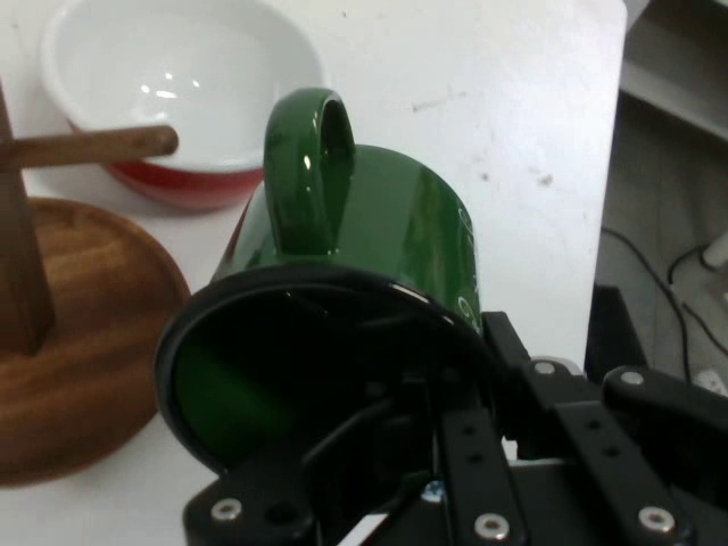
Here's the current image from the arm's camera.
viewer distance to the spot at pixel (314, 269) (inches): 5.5
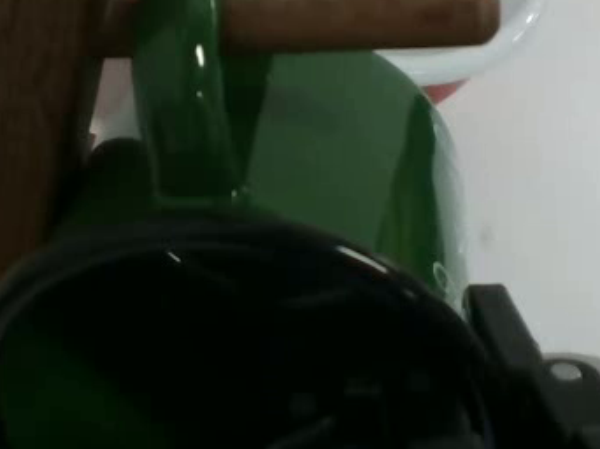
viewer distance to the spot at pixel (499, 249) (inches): 13.9
